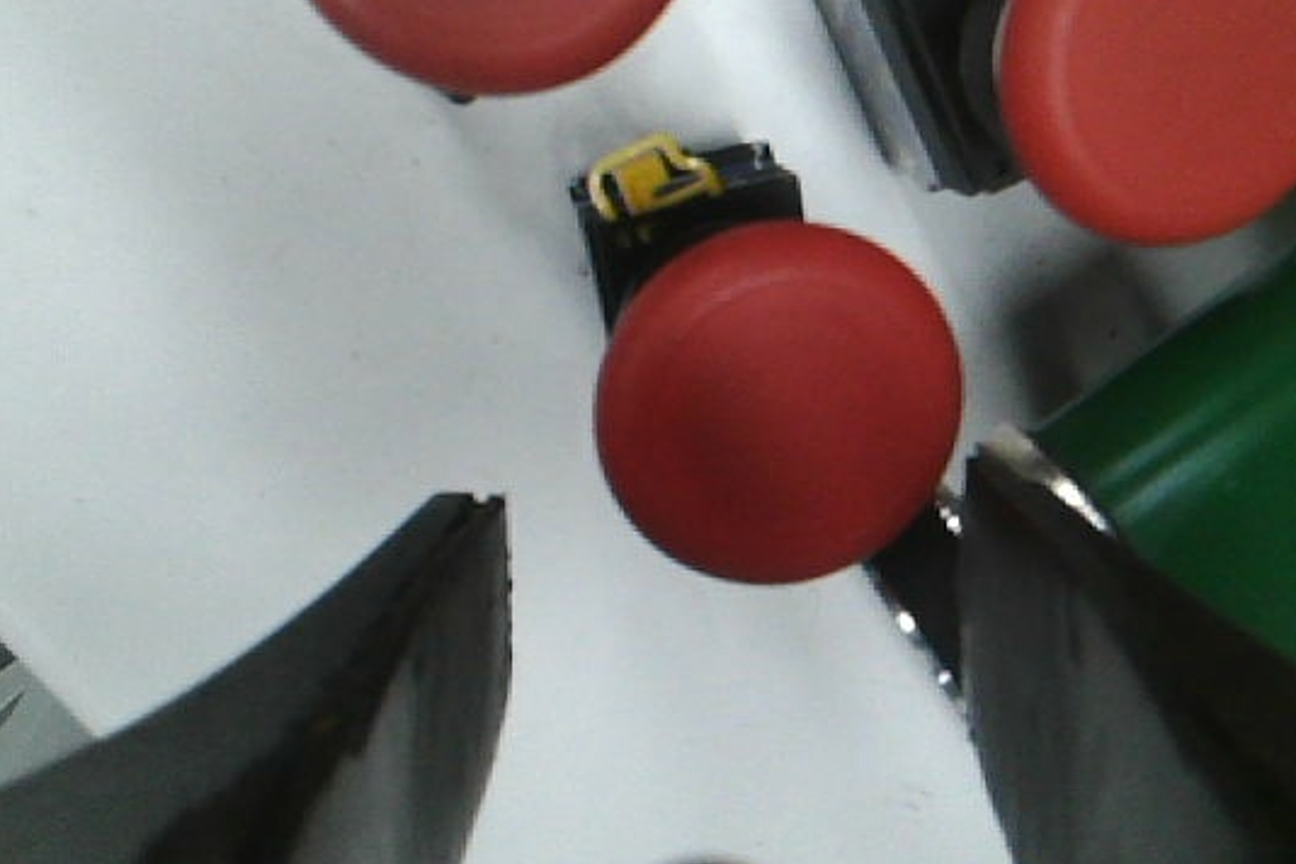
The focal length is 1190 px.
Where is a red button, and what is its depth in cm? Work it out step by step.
Location: (782, 374)
Edge pixels: (718, 573), (838, 232)
Apparent size = √((838 - 718)² + (573 - 232)²) = 361 px
True size ≈ 3.7 cm
Depth = focal length · true size / apparent size = 1190 · 3.7 / 361 = 12.2 cm
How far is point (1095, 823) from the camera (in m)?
0.090
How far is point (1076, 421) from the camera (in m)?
0.143
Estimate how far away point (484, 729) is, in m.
0.113
